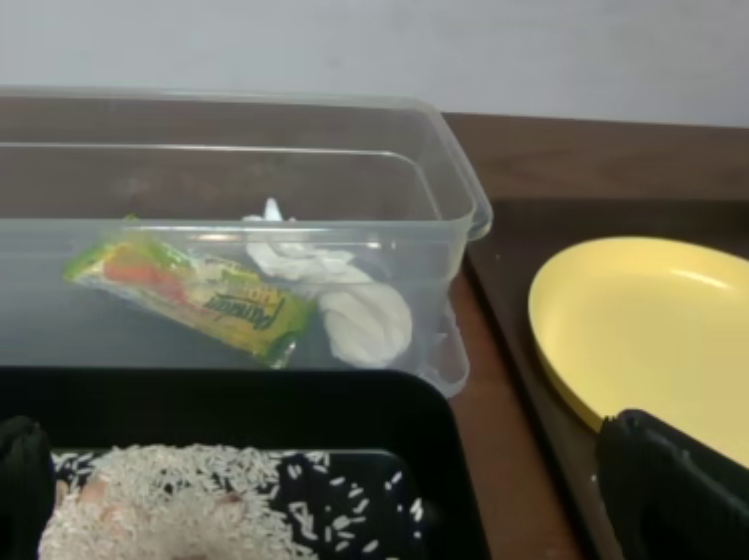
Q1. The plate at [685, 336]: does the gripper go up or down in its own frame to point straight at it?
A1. down

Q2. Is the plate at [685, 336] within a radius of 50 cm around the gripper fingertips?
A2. yes

